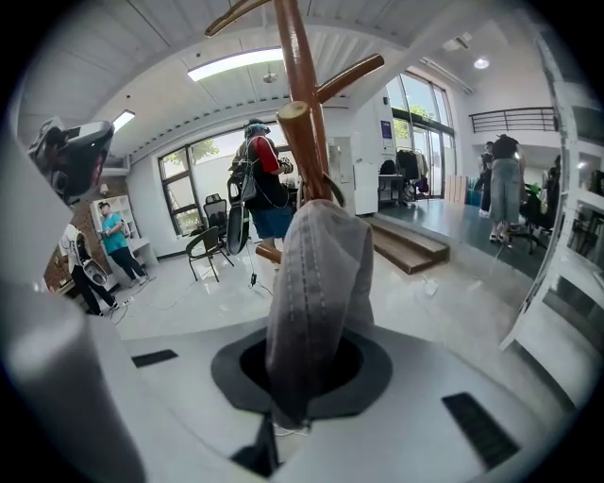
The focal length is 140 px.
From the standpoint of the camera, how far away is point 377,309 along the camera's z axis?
998mm

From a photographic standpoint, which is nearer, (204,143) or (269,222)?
(269,222)

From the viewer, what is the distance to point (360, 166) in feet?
8.068

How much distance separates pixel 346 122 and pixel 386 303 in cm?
345.6

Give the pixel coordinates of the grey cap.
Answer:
[316, 274]

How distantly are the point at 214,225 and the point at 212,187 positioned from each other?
37.79 inches

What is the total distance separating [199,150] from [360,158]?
3.579m

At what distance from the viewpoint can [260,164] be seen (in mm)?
1050

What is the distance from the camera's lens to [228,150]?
2.662 metres

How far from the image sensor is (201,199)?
291.1cm

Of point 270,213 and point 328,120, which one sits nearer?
point 270,213

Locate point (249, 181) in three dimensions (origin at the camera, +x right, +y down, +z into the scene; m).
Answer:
(-0.448, -0.487, 1.063)

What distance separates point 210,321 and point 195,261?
189.8 centimetres

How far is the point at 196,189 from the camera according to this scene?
9.236 feet

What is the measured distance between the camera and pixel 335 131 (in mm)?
2567

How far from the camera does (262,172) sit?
1.082 m

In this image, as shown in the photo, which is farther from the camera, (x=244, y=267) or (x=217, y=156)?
(x=217, y=156)

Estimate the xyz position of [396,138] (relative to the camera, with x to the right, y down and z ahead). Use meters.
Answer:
(2.425, -2.733, 2.883)
